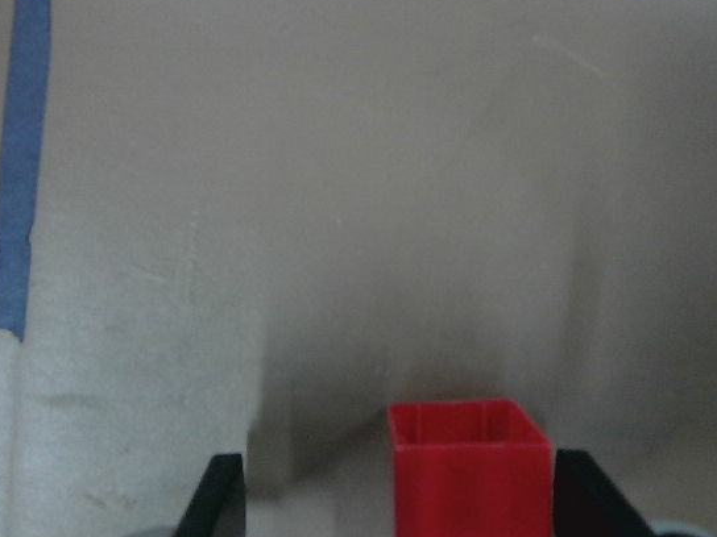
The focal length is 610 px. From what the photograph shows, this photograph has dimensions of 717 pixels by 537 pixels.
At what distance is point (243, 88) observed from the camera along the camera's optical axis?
148 mm

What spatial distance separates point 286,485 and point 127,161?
0.296ft

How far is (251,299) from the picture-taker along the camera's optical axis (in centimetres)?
15.2

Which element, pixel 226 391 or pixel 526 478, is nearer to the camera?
pixel 526 478

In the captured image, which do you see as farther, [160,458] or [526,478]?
[160,458]

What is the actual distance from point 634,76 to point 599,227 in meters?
0.037

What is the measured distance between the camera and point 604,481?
0.434 feet

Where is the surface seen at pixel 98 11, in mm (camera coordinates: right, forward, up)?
(-64, 147, 63)

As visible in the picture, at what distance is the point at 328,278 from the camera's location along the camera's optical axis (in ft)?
0.496

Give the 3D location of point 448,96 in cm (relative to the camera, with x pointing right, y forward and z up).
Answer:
(2.2, 14.7, 4.2)

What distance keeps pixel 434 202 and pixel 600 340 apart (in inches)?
2.11

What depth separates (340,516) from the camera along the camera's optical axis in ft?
0.510

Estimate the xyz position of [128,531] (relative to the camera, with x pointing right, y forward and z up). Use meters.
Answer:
(-0.059, 0.157, -0.067)

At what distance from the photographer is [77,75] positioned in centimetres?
14.8

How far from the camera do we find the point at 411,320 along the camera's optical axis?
0.152 m

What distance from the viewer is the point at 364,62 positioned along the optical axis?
14.7 centimetres

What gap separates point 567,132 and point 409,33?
0.045 meters

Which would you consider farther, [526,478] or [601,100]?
[601,100]

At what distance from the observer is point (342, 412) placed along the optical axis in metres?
0.154

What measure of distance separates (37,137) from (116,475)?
87 mm
